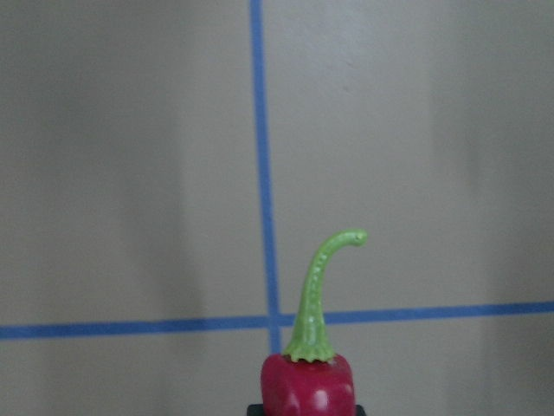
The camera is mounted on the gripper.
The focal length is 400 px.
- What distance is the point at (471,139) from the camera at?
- 351 mm.
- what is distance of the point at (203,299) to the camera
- 313 mm.
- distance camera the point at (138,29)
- 312 mm.
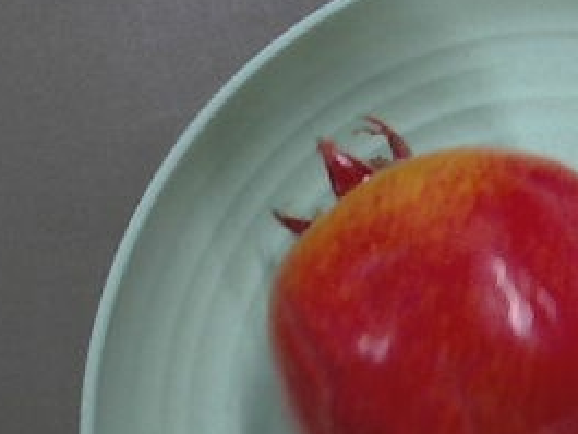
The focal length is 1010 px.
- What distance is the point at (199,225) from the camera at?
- 222 mm.
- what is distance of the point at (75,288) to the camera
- 237 mm.
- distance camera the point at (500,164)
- 206 mm.
